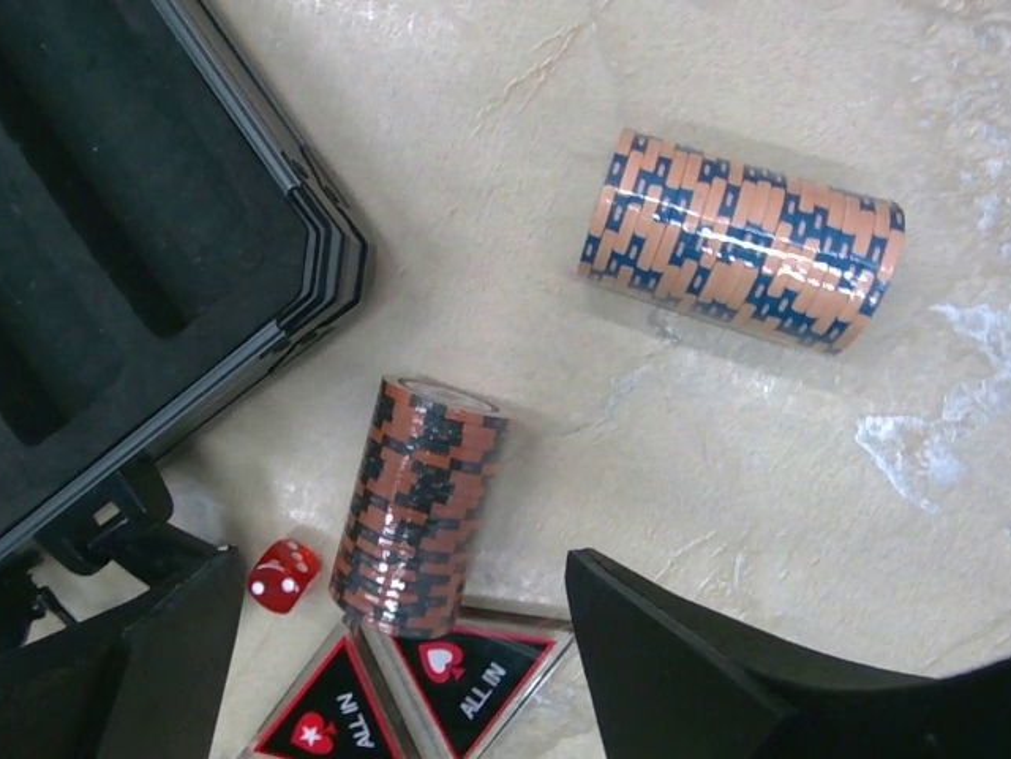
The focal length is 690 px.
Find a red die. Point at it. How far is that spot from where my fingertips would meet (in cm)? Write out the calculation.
Where the fingertips would meet: pixel (404, 557), depth ≈ 14.6 cm
Red die: pixel (283, 573), depth ≈ 21.9 cm
Forward = object depth - fingertip depth = 21.9 - 14.6 = 7.3 cm
Right of the fingertips ≈ -4.0 cm
Down from the fingertips ≈ 2.3 cm
Straight-line distance = √(forward² + right² + down²) = √(7.3² + (-4.0)² + 2.3²) = 8.6 cm
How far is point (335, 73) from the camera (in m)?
0.213
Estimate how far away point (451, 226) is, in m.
0.211
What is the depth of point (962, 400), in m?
0.187
